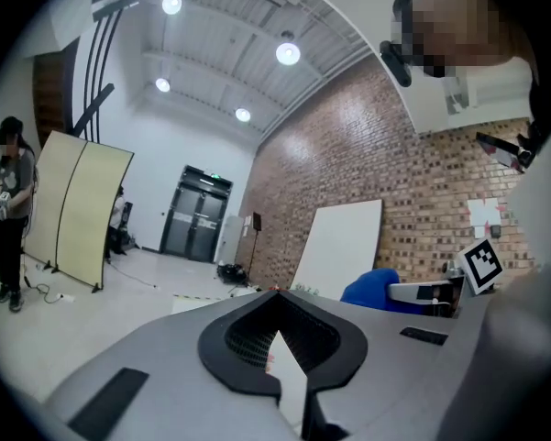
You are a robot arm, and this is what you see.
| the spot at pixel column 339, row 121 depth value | 2.06 meters |
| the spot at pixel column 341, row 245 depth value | 1.39 meters |
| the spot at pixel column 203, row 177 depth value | 4.65 meters |
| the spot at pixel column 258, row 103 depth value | 4.25 meters |
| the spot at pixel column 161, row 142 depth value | 3.70 meters |
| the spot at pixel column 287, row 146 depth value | 3.46 meters |
